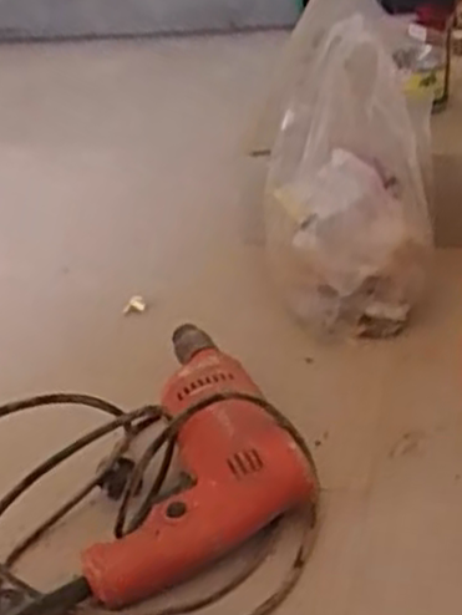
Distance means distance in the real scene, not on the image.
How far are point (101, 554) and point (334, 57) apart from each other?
453mm

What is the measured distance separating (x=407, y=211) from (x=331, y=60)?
13.9 cm

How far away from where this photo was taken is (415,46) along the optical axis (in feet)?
4.10

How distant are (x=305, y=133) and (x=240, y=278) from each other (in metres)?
0.17

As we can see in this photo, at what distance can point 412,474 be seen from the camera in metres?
0.70

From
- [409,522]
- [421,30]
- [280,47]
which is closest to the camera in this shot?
[409,522]

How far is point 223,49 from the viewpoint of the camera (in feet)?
4.93

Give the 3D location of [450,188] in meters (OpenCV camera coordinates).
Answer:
(0.231, -0.123, 0.999)

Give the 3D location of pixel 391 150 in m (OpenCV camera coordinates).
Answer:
(0.140, -0.134, 0.831)

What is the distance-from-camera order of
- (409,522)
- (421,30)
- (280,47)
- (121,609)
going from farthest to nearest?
(280,47)
(421,30)
(409,522)
(121,609)

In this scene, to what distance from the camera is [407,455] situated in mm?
720

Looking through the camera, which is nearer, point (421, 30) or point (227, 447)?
point (227, 447)

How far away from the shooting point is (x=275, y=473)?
2.085 feet

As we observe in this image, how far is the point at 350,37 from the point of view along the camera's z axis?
0.79 metres

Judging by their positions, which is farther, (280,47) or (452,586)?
(280,47)

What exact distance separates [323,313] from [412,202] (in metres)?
0.12

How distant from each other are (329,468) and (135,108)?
2.446ft

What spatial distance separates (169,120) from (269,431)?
27.70 inches

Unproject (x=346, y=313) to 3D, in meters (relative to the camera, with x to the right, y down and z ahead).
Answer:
(0.105, 0.006, 0.843)

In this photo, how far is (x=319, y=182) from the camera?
82.3 cm

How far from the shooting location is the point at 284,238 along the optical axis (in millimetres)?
828

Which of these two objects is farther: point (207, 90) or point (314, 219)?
point (207, 90)

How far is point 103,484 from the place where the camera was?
0.68m
